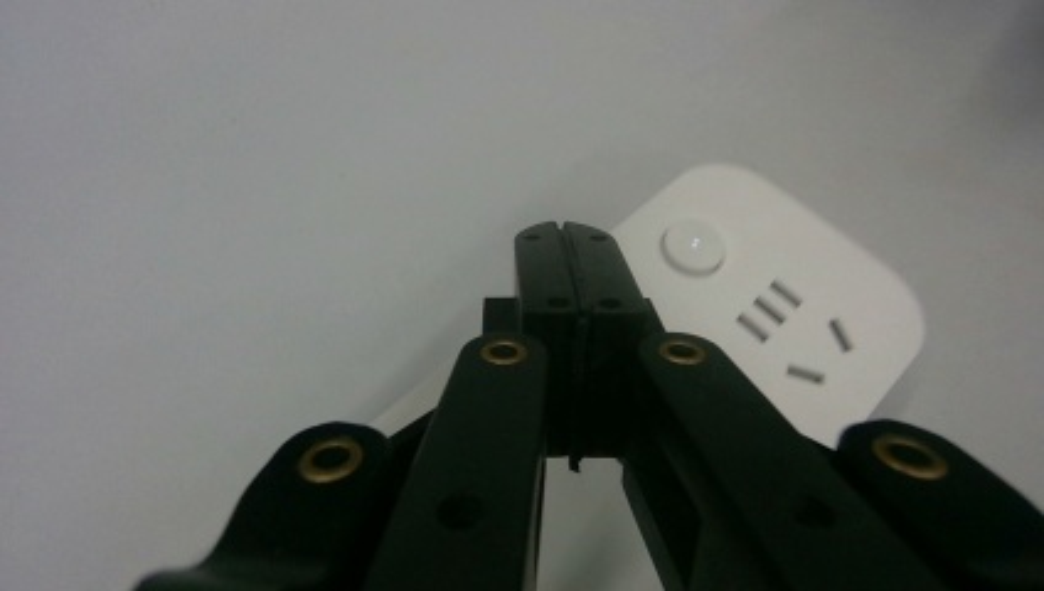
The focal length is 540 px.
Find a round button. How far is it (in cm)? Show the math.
Location: (693, 245)
Opposite edges: (672, 225), (716, 269)
Apparent size = √((716 - 672)² + (269 - 225)²) = 62 px
Physical size ≈ 1.5 cm
Depth = focal length × physical size / apparent size = 540 × 1.5 / 62 = 13.1 cm
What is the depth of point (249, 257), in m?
0.16
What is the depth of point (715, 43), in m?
0.21
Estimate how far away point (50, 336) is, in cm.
15.0
